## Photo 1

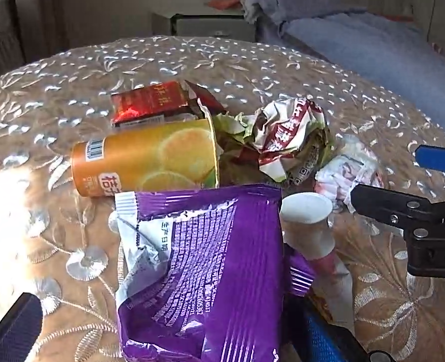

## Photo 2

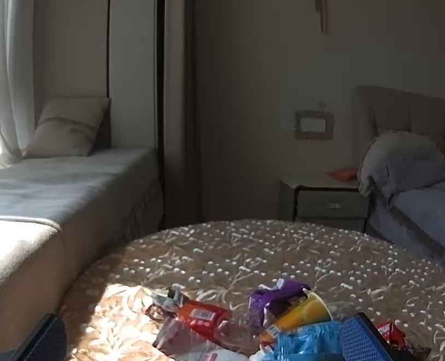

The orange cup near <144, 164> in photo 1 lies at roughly 174 mm from the camera.
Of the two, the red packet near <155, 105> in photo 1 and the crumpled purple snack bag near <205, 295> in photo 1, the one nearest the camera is the crumpled purple snack bag.
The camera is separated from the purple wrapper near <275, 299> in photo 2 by 423 mm.
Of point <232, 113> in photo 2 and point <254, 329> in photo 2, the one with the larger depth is point <232, 113> in photo 2.
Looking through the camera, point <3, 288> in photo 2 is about 341 mm away.
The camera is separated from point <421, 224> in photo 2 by 1377 mm.
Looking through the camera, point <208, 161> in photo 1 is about 173 mm away.
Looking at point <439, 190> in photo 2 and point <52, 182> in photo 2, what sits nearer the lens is point <52, 182> in photo 2.
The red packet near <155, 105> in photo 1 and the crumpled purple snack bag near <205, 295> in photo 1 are 181 mm apart.
